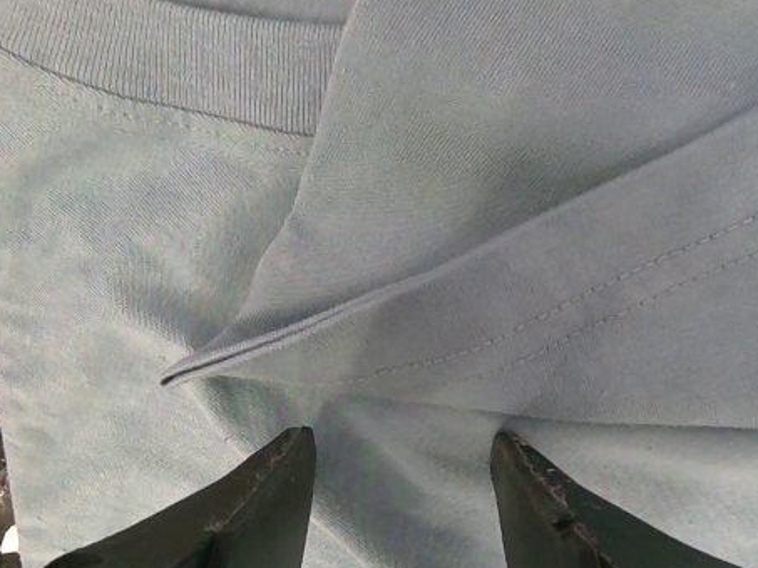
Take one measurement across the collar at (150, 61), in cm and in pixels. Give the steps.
Actual size ≈ 2.0 cm
Endpoints: (142, 101), (163, 3)
Size in the image = √((163 - 142)² + (101 - 3)²) = 100 px
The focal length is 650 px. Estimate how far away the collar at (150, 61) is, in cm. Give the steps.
Distance = focal length × actual size / size in the image = 650 × 2.0 / 100 = 13.0 cm
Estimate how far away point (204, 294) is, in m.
0.154
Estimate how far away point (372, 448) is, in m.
0.156
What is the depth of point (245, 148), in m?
0.142
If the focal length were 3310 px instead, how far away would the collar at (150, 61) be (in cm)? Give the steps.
Distance = focal length × actual size / size in the image = 3310 × 2.0 / 100 = 66.2 cm
